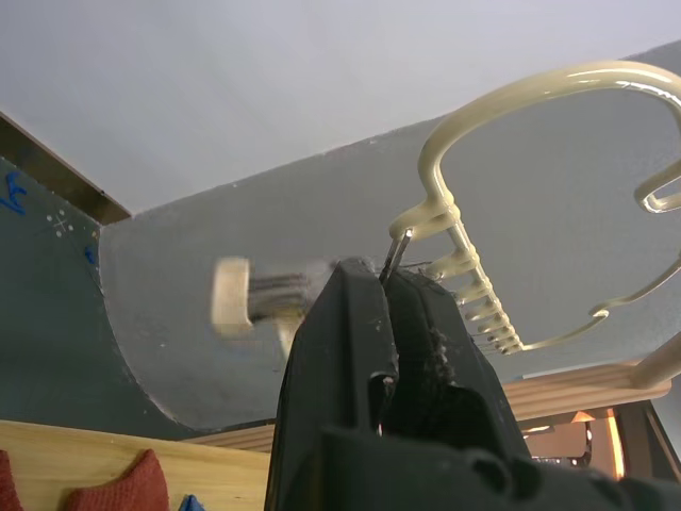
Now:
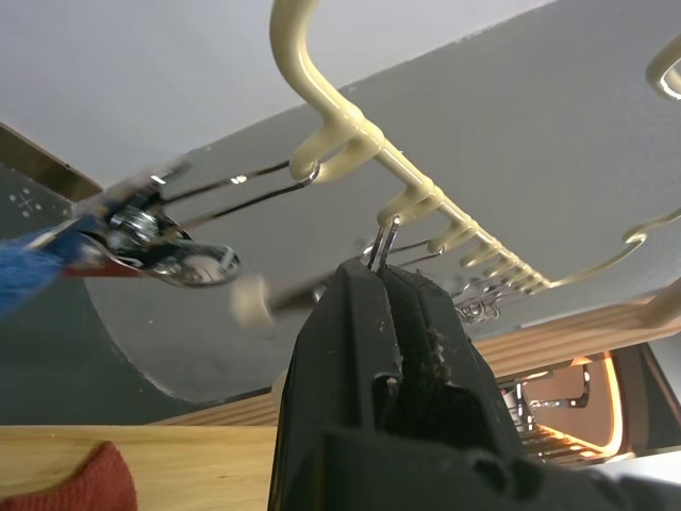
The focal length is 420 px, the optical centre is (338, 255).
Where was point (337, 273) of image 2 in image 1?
on the gripper
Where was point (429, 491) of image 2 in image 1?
on the gripper
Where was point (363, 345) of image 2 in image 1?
on the gripper
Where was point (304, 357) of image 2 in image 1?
on the gripper
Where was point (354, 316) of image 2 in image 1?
on the gripper
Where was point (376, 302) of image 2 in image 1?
on the gripper
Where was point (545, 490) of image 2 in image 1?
on the gripper
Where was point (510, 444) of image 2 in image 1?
on the gripper
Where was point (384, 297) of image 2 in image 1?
on the gripper
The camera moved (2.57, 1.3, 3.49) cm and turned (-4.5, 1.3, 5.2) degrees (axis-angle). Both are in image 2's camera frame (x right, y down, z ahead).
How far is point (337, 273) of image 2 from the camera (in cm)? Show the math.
Match in image 1: it moves with the camera, so can't triangulate
Depth by eye ≈ 8.6 cm
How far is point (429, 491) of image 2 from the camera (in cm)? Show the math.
Match in image 1: it moves with the camera, so can't triangulate
Depth by eye ≈ 4.8 cm
